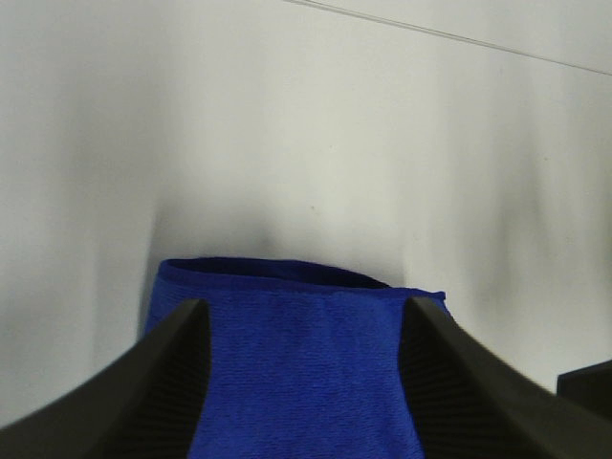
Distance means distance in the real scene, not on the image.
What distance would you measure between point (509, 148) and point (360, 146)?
0.141 meters

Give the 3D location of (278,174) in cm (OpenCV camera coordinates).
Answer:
(-1.5, -2.0, 27.1)

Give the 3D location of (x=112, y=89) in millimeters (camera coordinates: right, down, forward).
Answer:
(-93, -58, 231)

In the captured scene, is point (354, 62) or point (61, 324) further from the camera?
point (354, 62)

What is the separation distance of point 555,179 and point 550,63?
99mm

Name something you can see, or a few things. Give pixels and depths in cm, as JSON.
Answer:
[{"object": "towel", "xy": [301, 363], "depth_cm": 22.4}]

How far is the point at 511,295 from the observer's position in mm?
360

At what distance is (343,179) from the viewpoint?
0.960 feet

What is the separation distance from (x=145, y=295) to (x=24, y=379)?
5.9cm

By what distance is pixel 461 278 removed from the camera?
0.336 meters

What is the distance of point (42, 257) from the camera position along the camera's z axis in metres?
0.212

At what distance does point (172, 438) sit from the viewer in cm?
9.1

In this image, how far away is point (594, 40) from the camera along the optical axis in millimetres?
432

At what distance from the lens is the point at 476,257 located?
0.345m

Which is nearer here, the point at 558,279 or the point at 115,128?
the point at 115,128

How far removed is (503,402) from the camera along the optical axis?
7.4cm

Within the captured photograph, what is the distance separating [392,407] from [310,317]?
6.5 cm

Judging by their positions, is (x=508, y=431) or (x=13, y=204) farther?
(x=13, y=204)
